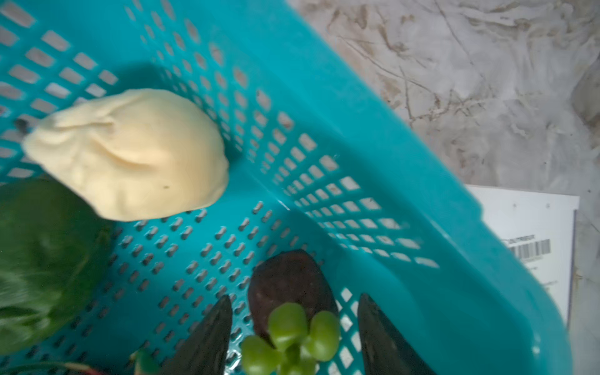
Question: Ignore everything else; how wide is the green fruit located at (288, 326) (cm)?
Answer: 1.9 cm wide.

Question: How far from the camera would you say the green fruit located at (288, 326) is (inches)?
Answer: 3.9 in.

